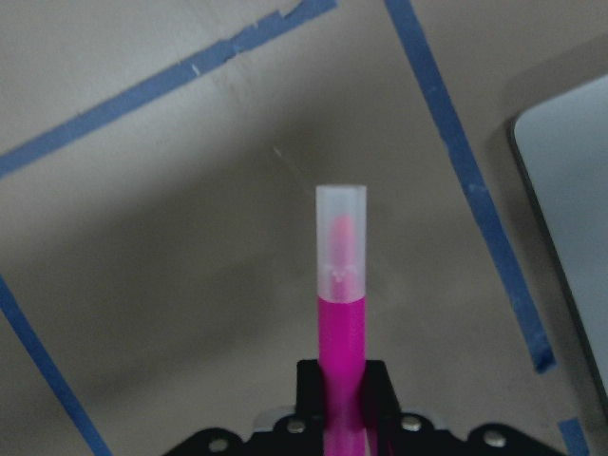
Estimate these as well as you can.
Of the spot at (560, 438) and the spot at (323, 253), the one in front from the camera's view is the spot at (323, 253).
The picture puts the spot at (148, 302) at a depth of 22 cm.
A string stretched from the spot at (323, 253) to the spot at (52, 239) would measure 15 cm.
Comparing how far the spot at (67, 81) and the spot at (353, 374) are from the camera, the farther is the spot at (67, 81).
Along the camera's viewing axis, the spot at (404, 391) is 23 cm out.
